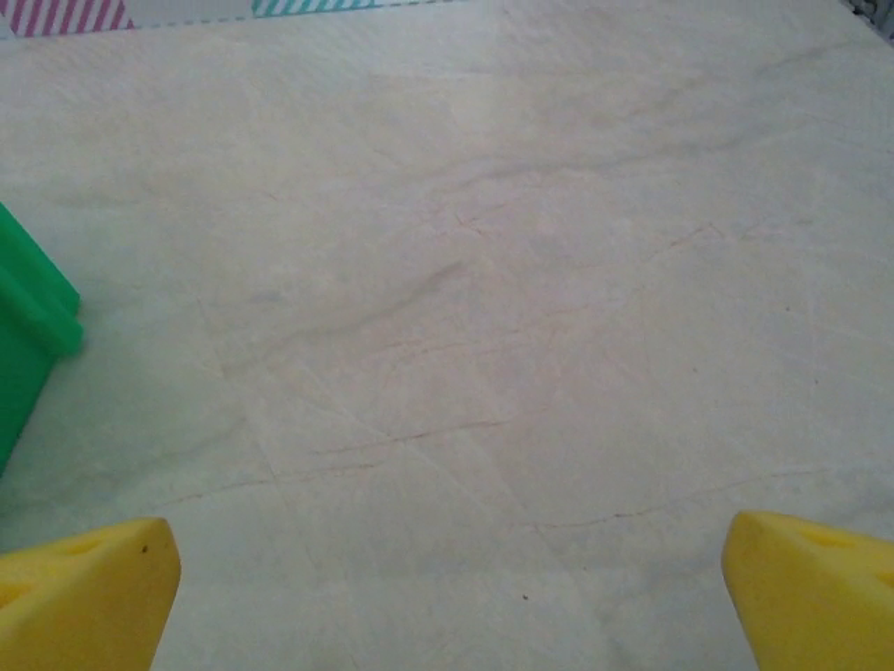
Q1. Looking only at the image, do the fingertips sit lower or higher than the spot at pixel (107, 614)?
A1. Higher.

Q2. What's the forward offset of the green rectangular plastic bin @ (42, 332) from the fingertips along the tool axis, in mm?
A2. 96

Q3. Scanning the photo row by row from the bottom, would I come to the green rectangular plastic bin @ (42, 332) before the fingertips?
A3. Nope.

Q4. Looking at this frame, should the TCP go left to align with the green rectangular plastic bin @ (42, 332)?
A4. Yep.

